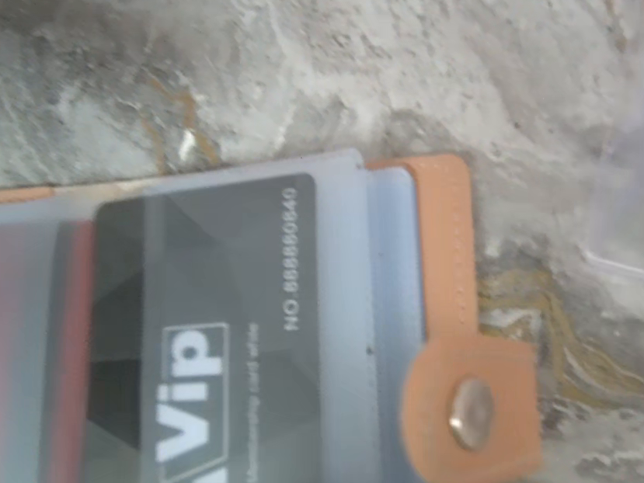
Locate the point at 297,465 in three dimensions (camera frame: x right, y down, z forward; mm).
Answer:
(-4, 41, 101)

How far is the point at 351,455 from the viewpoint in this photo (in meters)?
0.099

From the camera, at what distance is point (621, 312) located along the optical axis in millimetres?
105

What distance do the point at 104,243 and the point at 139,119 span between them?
3.3 centimetres

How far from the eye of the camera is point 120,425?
11.6 cm

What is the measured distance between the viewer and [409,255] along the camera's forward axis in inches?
4.43

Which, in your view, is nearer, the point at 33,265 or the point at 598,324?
the point at 598,324

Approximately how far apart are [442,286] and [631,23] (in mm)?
74

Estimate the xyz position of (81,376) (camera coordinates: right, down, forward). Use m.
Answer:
(-0.051, 0.028, 0.122)

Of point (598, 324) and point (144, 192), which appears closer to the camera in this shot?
point (598, 324)

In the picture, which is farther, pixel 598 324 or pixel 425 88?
pixel 425 88

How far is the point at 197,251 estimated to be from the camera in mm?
120

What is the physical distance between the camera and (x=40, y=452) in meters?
0.121

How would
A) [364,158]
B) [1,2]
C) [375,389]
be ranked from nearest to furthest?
[375,389] < [364,158] < [1,2]

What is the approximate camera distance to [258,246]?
4.54 inches

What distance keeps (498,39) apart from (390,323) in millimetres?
69

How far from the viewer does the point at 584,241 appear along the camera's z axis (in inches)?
4.33

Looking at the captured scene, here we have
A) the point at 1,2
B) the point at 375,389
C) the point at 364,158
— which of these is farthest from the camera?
the point at 1,2

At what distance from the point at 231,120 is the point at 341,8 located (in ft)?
0.124

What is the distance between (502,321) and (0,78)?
141 mm

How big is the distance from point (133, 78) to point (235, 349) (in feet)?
0.247

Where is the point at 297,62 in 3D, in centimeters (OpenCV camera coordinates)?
(-0.5, -4.1, 13.7)

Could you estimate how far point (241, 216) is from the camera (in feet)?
0.389
